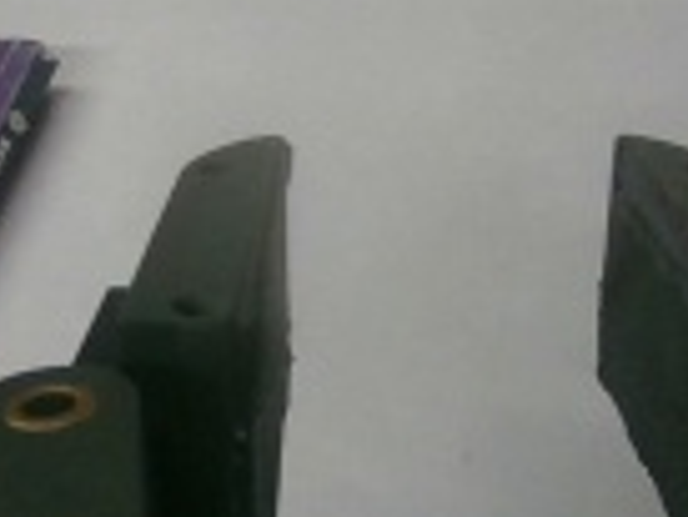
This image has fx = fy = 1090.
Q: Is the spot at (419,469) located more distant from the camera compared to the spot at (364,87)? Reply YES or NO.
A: NO
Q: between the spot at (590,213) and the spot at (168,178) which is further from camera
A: The spot at (168,178)
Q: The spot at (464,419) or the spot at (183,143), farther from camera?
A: The spot at (183,143)
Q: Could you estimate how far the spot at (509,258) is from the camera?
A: 15.9cm
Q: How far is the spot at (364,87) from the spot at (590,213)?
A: 4.7cm
